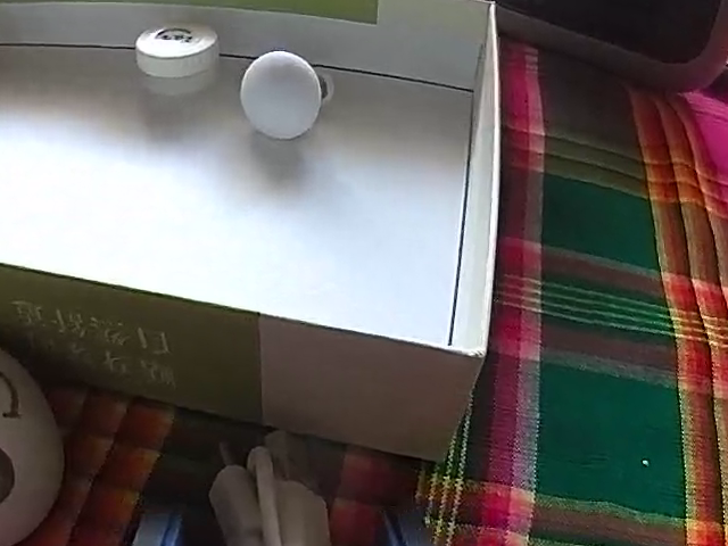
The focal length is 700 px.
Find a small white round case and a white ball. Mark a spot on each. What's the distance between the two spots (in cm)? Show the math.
Small white round case: at (176, 48), depth ≈ 20.5 cm
White ball: at (280, 93), depth ≈ 19.0 cm
Gap in the image plane ≈ 3.9 cm
Depth gap = 20.5 − 19.0 = 1.5 cm
Distance = √(gap in the image plane² + depth gap²) = √(3.9² + 1.5²) = 4.2 cm
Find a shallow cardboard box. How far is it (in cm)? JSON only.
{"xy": [360, 375], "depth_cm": 12.0}
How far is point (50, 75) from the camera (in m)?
0.232
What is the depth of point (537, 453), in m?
0.139
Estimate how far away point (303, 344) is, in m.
0.117
